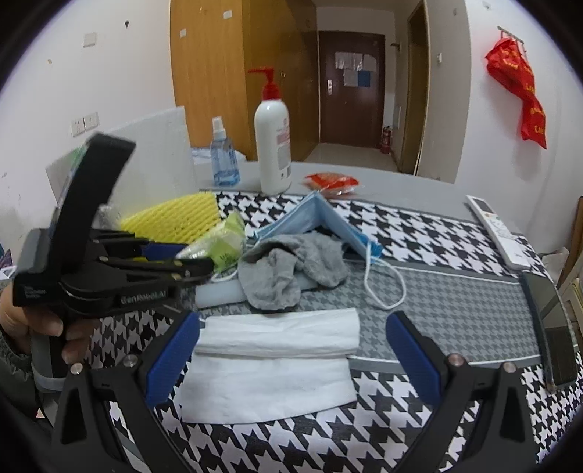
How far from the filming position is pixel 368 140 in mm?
3367

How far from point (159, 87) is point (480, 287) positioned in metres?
1.782

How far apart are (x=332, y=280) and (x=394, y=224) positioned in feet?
0.459

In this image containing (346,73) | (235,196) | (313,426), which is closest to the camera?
(313,426)

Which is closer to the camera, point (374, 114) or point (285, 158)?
point (285, 158)

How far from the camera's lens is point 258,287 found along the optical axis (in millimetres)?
180

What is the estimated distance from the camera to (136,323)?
164 millimetres

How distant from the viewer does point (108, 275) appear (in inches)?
3.87

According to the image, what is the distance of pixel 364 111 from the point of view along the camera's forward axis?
3104 mm

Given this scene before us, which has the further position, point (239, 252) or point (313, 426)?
point (239, 252)

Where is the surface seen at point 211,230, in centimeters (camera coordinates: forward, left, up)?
(21.4, 7.9, 0.7)

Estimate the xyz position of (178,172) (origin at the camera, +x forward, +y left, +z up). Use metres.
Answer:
(0.276, 0.155, 0.090)

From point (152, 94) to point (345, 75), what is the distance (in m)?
2.962

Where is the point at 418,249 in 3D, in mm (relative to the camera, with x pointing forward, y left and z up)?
(232, -147, -14)

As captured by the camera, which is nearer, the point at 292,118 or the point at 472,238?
the point at 472,238

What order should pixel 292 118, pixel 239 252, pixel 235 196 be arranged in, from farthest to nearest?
pixel 292 118 > pixel 235 196 > pixel 239 252

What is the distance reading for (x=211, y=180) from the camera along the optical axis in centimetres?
42.7

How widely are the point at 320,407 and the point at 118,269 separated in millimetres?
153

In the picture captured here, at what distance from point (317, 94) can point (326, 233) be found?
11.939ft

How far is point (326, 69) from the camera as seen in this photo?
2.838m

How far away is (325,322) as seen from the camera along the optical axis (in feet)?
0.478

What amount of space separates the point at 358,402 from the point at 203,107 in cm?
165.9

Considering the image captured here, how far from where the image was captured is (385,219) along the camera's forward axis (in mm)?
286
